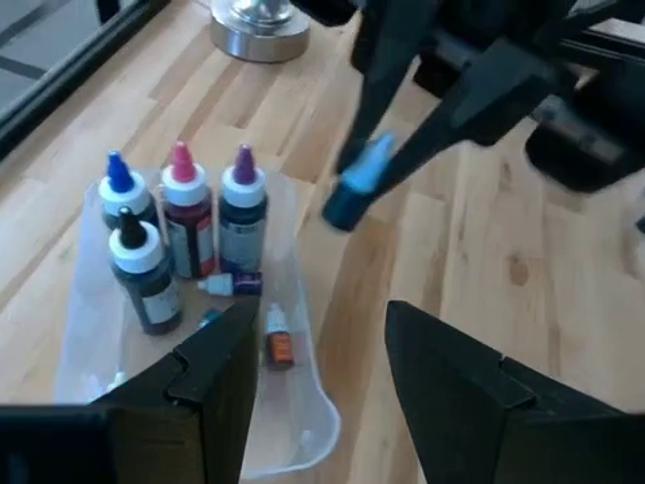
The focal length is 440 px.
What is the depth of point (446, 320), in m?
0.36
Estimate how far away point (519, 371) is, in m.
0.07
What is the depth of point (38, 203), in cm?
37.3
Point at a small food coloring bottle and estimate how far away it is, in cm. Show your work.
Location: (186, 190)
Edges: (164, 211), (211, 208)
Apparent size = √((211 - 164)² + (211 - 208)²) = 47 px
Actual size ≈ 3.0 cm
Depth = focal length · actual size / apparent size = 440 · 3.0 / 47 = 28.1 cm
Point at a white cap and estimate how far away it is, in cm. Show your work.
Location: (137, 260)
Edges: (114, 255), (160, 242)
Apparent size = √((160 - 114)² + (255 - 242)²) = 48 px
Actual size ≈ 2.6 cm
Depth = focal length · actual size / apparent size = 440 · 2.6 / 48 = 23.8 cm
